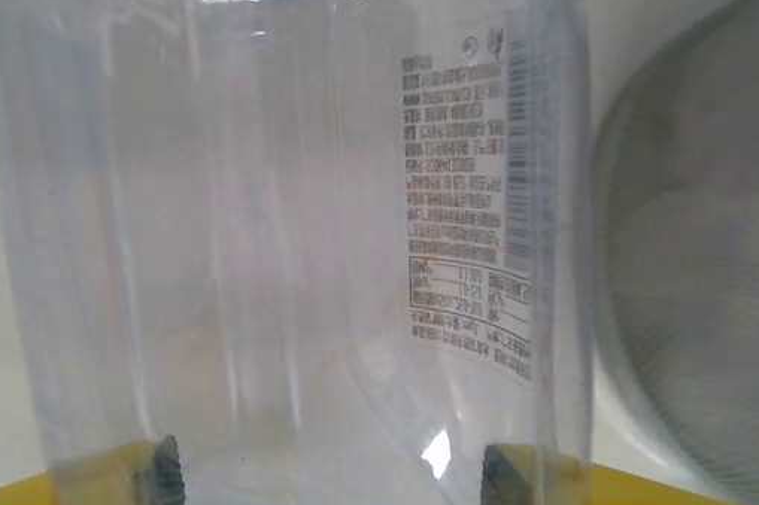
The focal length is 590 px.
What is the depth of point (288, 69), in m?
0.202
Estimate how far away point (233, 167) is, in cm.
19.7
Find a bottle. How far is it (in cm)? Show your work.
Position in the image: (287, 121)
Opposite edges: (8, 254), (588, 254)
Size in the image = 588 - 8 = 580 px
Physical size ~ 20.5 cm
Distance = focal length * physical size / size in the image = 590 * 20.5 / 580 = 20.9 cm
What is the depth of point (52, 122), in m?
0.192
